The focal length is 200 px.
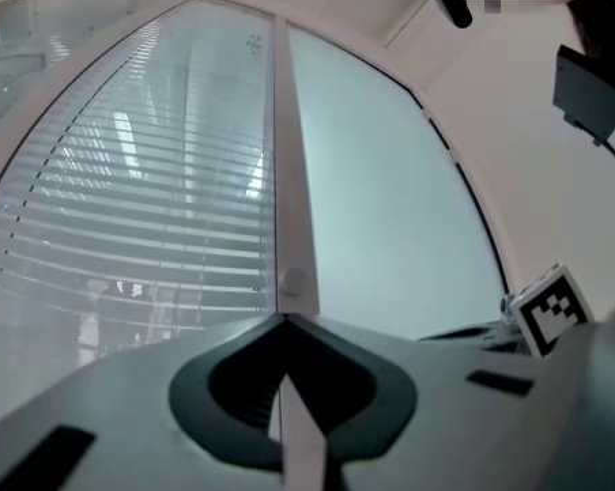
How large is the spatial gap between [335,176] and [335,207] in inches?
2.98

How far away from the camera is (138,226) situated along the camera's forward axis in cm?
18.3

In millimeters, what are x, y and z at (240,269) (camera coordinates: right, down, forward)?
(-76, 29, 228)

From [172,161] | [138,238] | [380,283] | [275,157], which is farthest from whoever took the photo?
[380,283]

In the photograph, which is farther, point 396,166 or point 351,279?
point 396,166

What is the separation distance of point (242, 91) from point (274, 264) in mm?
346

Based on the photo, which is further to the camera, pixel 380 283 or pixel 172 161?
pixel 380 283

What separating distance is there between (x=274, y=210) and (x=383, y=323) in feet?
0.828

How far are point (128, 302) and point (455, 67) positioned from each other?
6.752ft

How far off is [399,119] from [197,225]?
34.77 inches

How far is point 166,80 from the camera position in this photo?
247 mm

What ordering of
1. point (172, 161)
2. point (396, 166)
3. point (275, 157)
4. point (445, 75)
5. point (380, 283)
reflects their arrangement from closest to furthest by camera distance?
point (172, 161)
point (275, 157)
point (380, 283)
point (396, 166)
point (445, 75)

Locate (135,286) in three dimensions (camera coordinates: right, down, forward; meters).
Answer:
(-0.170, 0.047, 0.167)

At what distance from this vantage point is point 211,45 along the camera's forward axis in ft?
1.086

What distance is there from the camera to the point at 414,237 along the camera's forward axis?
45.2 cm

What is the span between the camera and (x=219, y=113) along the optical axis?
0.281 m

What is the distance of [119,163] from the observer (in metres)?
0.185

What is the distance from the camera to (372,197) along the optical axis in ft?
1.390

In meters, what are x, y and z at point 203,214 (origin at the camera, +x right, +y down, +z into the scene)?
(-0.125, -0.035, 0.226)

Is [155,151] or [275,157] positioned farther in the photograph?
[275,157]

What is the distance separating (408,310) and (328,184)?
281 millimetres

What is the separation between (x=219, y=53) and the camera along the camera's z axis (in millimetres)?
333

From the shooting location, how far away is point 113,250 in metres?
0.164
